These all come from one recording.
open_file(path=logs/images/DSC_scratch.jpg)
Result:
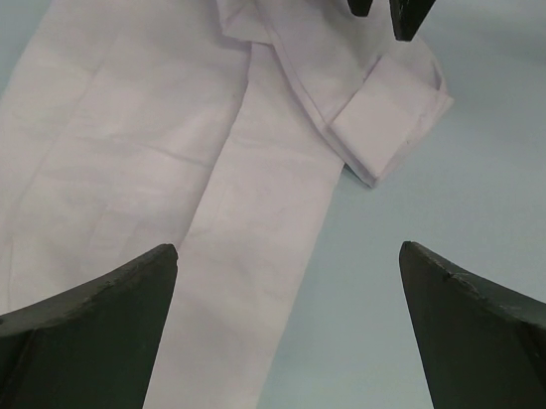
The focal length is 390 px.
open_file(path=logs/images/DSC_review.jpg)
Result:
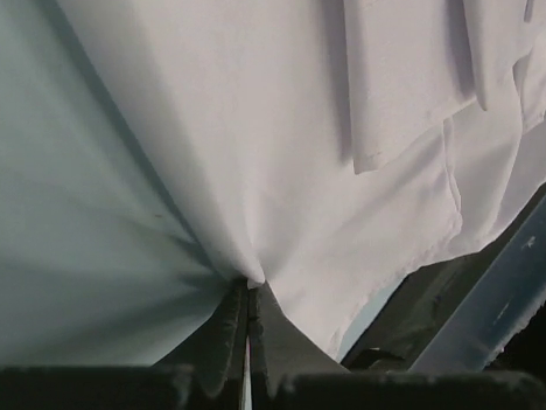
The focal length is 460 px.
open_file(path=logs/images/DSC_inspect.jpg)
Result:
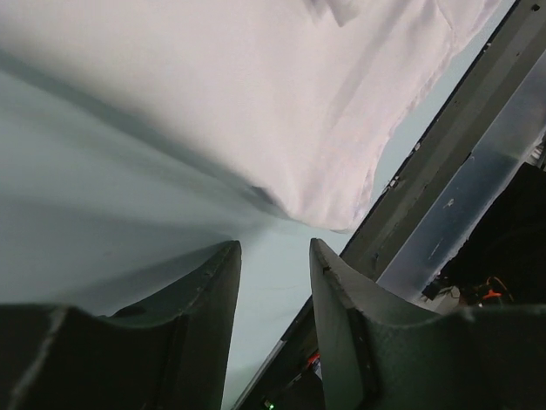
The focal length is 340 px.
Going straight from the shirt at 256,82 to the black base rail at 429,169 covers 0.215m.
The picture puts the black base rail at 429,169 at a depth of 0.277m.
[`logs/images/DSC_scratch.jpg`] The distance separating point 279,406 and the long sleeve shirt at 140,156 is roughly 0.207m.
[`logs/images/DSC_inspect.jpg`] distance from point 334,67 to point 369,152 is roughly 0.069m
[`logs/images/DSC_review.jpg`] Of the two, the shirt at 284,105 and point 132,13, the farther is the shirt at 284,105.
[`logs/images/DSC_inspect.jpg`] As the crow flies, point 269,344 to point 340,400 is 0.180m.
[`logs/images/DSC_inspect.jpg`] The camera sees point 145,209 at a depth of 0.106m.
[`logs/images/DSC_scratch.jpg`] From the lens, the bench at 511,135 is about 0.334m away.
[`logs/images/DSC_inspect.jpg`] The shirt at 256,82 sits 0.109m from the camera.
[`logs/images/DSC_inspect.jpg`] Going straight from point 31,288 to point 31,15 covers 0.070m.
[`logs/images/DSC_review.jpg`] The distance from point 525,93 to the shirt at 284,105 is 0.145m.
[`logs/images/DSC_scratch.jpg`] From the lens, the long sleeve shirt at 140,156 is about 0.296m away.
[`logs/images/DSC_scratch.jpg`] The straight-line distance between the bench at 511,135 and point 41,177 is 0.385m.
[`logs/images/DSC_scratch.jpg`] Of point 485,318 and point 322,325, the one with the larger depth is point 322,325.
